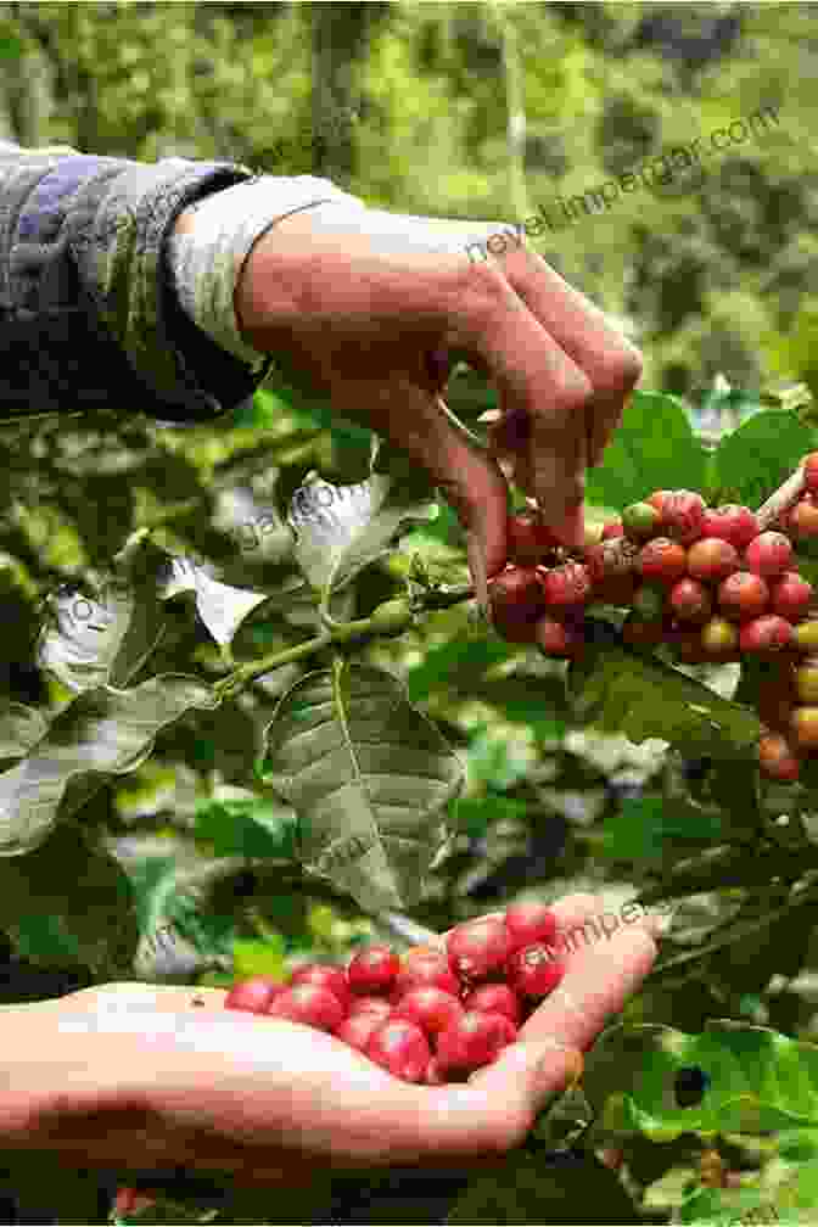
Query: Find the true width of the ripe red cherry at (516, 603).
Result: 1.3 centimeters.
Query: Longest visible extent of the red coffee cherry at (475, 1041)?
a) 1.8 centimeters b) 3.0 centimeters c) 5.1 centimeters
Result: a) 1.8 centimeters
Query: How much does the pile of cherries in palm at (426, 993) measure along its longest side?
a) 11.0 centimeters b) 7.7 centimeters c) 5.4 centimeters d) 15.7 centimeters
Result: b) 7.7 centimeters
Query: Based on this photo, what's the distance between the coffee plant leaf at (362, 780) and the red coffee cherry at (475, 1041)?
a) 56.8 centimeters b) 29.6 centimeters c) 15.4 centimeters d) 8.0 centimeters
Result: d) 8.0 centimeters
